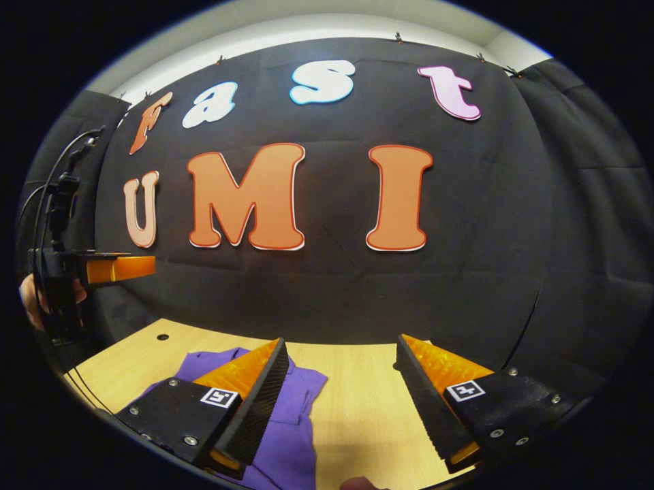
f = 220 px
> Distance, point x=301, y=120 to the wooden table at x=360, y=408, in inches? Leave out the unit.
30.8
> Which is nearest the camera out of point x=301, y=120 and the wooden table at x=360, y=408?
wooden table at x=360, y=408
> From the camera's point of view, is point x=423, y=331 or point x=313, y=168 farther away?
point x=423, y=331
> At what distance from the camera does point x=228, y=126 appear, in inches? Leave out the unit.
18.9
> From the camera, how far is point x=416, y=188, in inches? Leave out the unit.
19.1
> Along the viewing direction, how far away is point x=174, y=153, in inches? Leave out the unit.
20.0
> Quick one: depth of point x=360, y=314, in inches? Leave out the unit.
24.1
